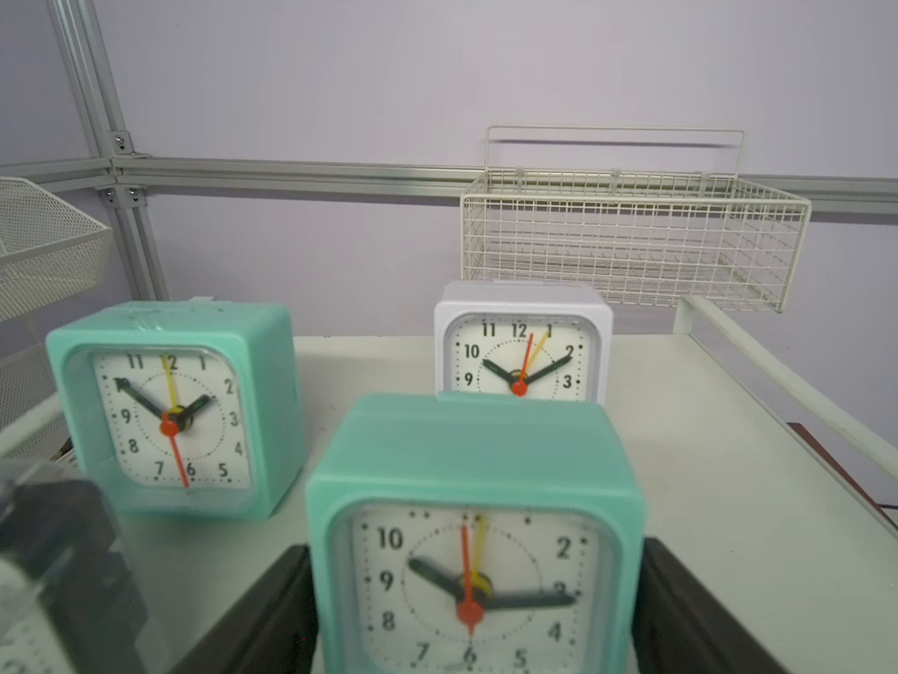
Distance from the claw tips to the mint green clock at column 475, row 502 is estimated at 3.4 cm.
